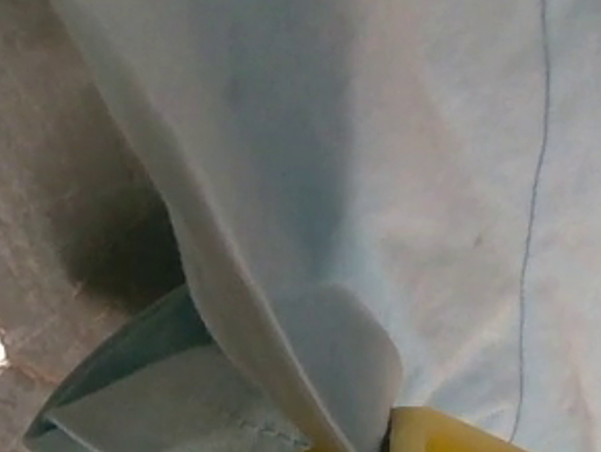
the point at (21,430) to the cloth at (342,177) straight line (mm): 87
the cloth at (342,177) observed depth (mm): 156
Euclidean distance the point at (119,262) to the point at (32,57) (mm): 45
real distance the point at (500,139) to the point at (208,96) (mm): 63
the point at (32,57) camera range (mm): 135
distance between the point at (336,166) and the point at (222,239) (mm): 26
